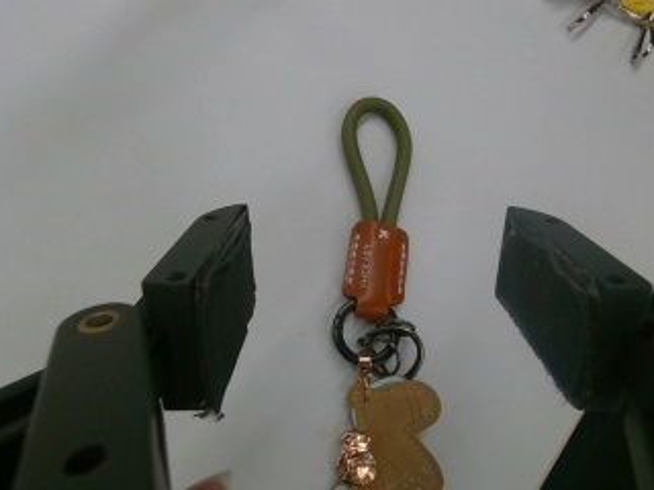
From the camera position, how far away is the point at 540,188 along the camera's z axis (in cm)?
21.4

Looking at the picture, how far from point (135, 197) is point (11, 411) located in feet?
0.437

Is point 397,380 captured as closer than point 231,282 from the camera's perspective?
No

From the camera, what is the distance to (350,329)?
0.601 ft

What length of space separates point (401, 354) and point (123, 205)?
13.0cm

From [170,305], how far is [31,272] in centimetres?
13.1

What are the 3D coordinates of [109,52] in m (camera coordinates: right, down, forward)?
(-0.098, -0.087, 0.205)

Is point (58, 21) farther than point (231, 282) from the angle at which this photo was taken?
Yes

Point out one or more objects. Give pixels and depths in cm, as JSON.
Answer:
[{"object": "green-loop keychain", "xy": [377, 254], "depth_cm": 18.0}]

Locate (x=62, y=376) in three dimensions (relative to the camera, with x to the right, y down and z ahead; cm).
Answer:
(-3.7, 1.8, 6.3)

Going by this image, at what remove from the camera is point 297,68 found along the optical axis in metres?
0.215

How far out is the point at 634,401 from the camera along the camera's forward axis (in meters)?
0.071

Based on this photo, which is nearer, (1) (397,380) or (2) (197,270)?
(2) (197,270)

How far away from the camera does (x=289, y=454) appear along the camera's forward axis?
6.59 inches

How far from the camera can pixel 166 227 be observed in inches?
7.31

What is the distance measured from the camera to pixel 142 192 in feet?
0.618

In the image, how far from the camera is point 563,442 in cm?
18.2

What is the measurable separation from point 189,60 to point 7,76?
0.246 ft
